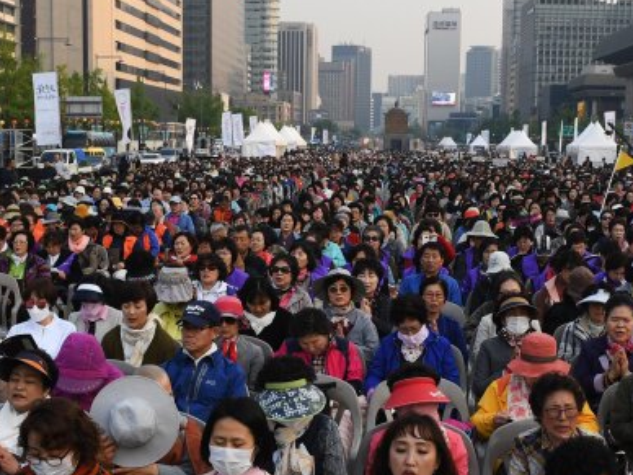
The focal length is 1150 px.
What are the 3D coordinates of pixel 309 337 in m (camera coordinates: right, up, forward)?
(-0.05, -0.69, 8.02)

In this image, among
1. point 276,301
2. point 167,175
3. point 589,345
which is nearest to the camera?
point 589,345

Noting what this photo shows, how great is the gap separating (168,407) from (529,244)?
8849 millimetres

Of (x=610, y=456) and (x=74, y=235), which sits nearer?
(x=610, y=456)

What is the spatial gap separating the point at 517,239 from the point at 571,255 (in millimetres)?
3400

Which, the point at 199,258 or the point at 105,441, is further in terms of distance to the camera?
the point at 199,258

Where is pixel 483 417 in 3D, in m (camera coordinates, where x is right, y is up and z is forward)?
(1.01, -1.08, 6.90)

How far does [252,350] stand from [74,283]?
5.40m

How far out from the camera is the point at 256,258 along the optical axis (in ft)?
43.4

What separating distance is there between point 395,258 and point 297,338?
714cm

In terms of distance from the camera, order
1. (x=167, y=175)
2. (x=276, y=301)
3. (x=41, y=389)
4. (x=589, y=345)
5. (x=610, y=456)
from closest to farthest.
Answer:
(x=610, y=456) < (x=41, y=389) < (x=589, y=345) < (x=276, y=301) < (x=167, y=175)

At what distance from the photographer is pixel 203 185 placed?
1192 inches

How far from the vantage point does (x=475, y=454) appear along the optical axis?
6.32m

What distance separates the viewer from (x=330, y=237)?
14086mm

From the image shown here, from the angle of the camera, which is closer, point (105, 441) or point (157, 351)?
point (105, 441)

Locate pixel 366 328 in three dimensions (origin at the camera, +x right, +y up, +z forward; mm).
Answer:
(406, -745, 9364)

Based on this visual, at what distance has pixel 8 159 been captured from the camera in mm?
47496

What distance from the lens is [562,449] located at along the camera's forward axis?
4.55 m

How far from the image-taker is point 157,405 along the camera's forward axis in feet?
18.3

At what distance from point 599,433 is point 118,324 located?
4255 mm

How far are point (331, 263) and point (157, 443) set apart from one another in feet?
25.2

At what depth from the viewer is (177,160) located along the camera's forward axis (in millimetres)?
59641

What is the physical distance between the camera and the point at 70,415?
4521mm
